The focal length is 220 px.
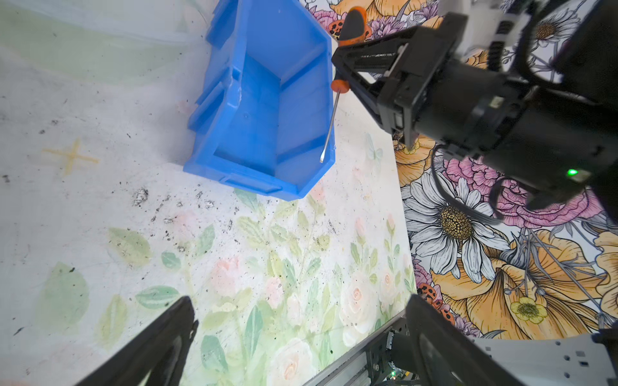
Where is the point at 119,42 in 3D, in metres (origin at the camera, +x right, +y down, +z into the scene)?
(-0.197, -0.145, 0.234)

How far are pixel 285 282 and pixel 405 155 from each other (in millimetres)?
696

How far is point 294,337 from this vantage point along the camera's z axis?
321 mm

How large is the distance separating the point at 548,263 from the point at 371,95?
72.4cm

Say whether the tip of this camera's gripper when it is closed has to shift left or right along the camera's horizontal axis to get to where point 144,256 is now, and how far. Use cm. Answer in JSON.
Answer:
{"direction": "left", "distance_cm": 15.4}

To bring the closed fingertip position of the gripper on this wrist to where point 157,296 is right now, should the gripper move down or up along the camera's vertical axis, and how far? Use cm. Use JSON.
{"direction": "down", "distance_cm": 5.1}

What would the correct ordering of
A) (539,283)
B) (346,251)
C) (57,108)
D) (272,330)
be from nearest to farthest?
(57,108)
(272,330)
(346,251)
(539,283)

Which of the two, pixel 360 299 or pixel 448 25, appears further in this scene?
pixel 360 299

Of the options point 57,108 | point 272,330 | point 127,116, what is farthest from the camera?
point 272,330

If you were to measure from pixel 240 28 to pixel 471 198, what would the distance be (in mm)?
766

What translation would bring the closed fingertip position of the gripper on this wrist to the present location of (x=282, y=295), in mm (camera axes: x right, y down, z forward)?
(-28, 100, 226)

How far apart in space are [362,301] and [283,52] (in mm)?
477

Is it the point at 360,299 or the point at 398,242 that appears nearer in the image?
the point at 360,299

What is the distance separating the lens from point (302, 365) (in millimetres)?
321

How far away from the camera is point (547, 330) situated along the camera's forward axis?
544mm

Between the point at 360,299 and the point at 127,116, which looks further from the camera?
the point at 360,299

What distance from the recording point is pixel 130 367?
61mm

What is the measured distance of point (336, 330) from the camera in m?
0.386

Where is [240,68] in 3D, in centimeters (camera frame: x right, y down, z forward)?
(-5.6, -10.2, 20.1)

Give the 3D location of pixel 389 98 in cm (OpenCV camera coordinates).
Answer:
(6.7, -6.3, 16.6)

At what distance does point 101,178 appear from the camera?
0.663 feet

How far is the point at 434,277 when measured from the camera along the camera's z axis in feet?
2.363

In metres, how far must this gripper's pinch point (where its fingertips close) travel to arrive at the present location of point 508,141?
0.170

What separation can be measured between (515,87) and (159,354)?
0.772ft

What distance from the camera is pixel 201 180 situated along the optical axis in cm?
26.8

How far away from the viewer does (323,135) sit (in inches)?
11.60

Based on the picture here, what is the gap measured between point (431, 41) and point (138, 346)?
21.7 cm
